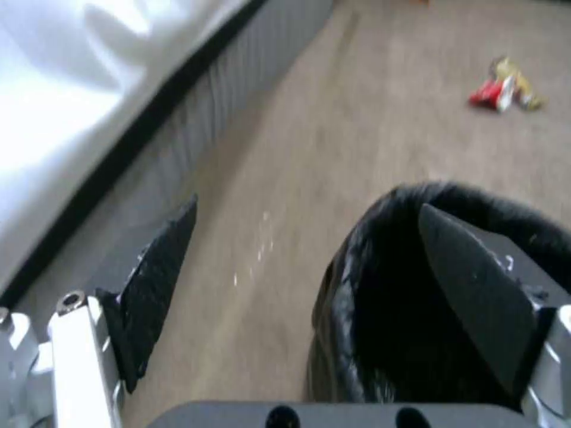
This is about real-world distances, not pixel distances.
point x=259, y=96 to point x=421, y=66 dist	23.4 inches.
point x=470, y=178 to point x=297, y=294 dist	20.3 inches.
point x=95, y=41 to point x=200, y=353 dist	14.8 inches.
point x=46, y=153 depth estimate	8.1 inches.
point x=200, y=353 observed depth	19.1 inches.
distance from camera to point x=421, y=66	40.5 inches.
